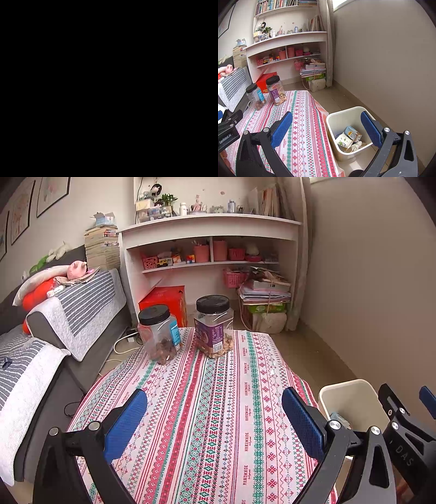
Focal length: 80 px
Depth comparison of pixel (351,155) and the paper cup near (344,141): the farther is the paper cup near (344,141).
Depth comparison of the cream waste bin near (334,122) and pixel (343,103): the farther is pixel (343,103).
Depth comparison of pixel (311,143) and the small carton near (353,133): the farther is the small carton near (353,133).
